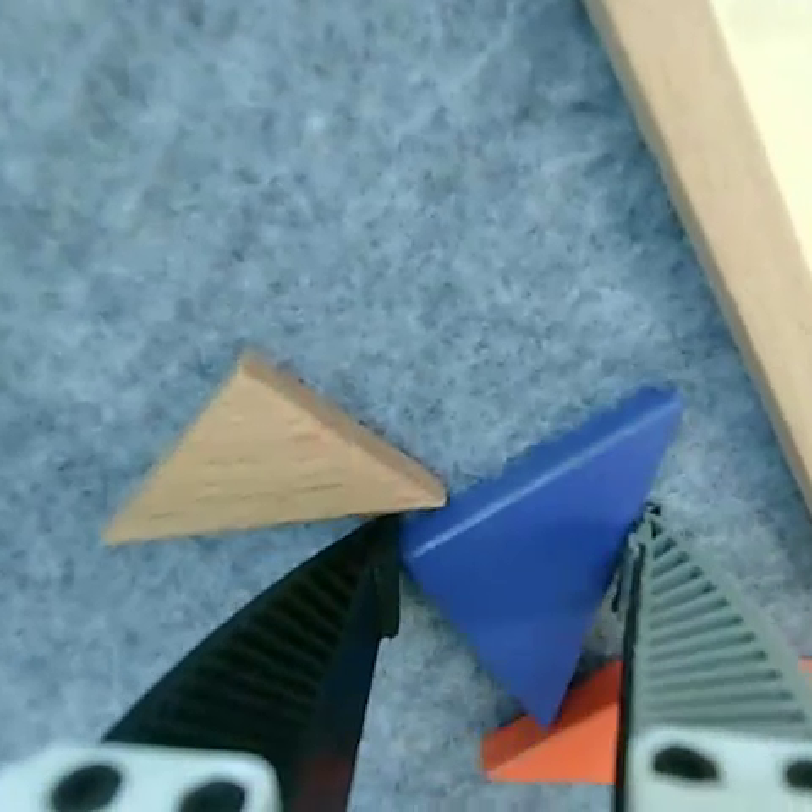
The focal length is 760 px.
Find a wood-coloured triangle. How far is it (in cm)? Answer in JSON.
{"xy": [266, 460], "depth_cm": 10.0}
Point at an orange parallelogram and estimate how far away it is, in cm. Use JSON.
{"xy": [589, 745], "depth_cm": 13.2}
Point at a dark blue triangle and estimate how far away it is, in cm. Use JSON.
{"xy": [538, 542], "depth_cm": 11.2}
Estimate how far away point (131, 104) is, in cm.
8.7
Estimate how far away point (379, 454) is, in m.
0.103
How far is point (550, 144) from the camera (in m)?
0.092
